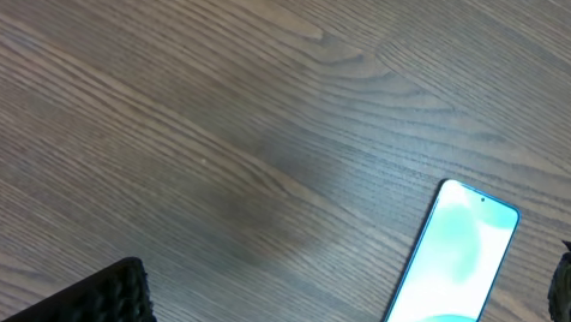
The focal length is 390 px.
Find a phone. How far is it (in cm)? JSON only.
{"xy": [469, 230], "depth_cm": 33.5}
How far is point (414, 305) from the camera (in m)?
0.33
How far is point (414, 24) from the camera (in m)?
0.35
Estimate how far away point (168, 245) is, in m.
0.32
